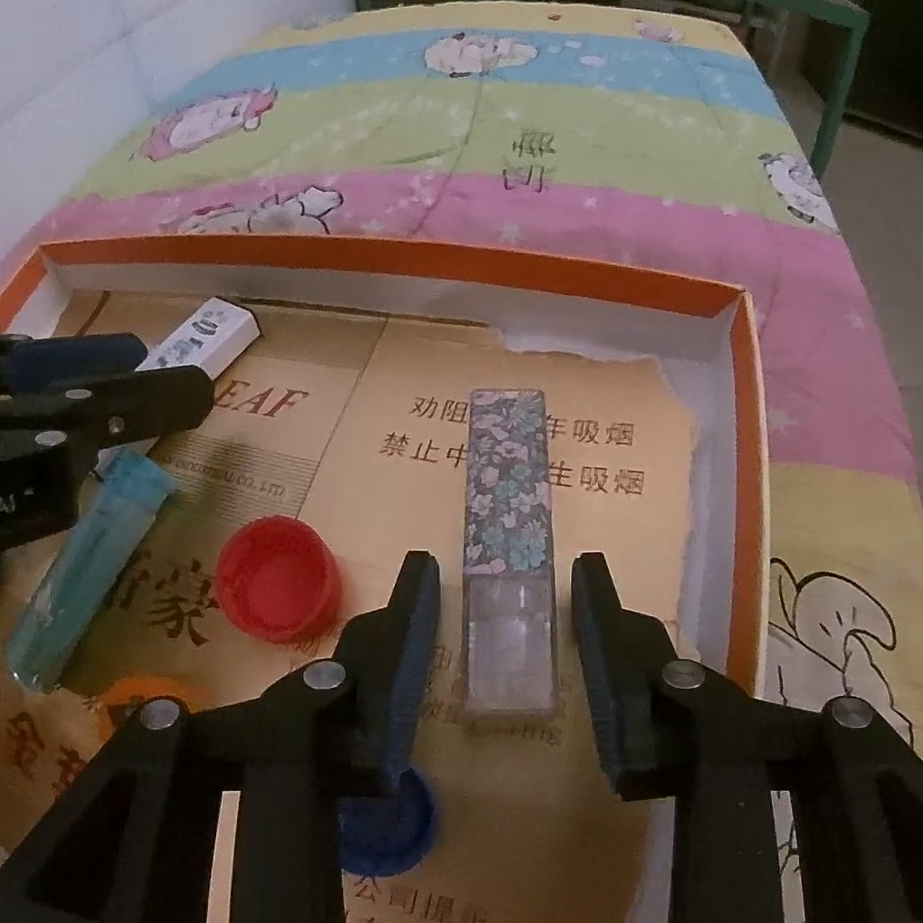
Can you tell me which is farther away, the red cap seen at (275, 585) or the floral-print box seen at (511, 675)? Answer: I think the red cap.
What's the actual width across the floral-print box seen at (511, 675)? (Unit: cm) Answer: It measures about 1.9cm.
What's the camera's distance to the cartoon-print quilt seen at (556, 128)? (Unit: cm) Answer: 26.5cm.
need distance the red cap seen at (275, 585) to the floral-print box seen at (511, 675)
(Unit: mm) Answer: It's about 61mm.
